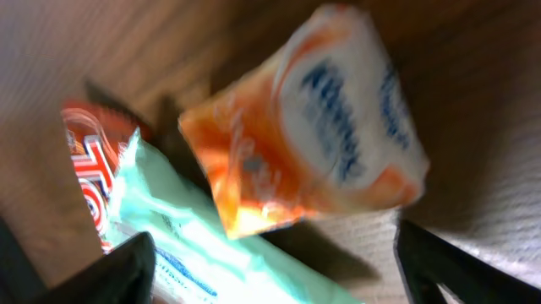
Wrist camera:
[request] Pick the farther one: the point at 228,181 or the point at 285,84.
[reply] The point at 228,181
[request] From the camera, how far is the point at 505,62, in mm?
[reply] 73 millimetres
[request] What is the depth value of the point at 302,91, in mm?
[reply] 65 millimetres
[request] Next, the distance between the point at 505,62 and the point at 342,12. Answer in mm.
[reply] 48 millimetres
